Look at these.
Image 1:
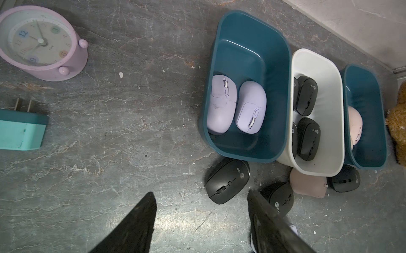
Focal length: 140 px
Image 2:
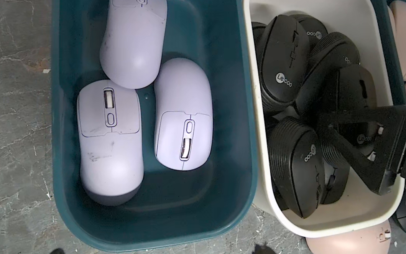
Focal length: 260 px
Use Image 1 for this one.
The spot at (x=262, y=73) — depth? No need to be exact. 13 in.
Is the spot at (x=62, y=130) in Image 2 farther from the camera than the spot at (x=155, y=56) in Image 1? No.
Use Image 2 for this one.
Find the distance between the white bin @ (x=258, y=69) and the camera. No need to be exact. 10 in.
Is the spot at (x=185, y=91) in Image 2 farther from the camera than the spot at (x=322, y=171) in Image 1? No.
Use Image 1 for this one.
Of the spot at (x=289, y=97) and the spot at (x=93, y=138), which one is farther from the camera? The spot at (x=289, y=97).
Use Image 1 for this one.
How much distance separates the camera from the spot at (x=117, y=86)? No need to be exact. 9 in.
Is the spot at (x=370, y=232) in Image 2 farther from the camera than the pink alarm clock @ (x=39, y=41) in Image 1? Yes.
